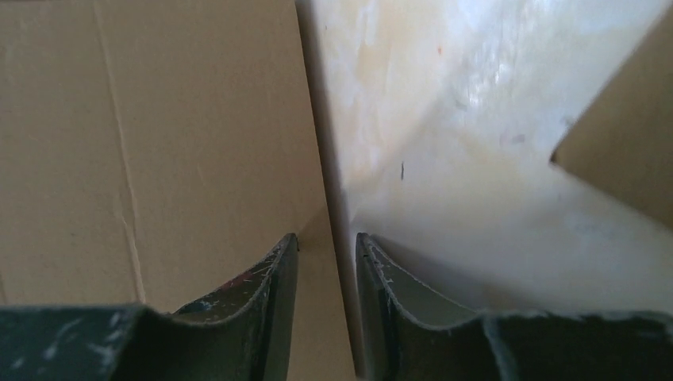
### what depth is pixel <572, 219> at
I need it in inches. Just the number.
3.1

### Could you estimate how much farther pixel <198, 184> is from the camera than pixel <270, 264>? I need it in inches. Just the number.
1.4

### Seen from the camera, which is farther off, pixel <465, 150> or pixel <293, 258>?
pixel <293, 258>

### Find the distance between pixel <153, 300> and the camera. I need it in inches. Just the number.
5.3

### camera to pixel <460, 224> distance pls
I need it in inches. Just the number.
4.2

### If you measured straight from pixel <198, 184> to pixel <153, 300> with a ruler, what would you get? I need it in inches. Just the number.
1.9

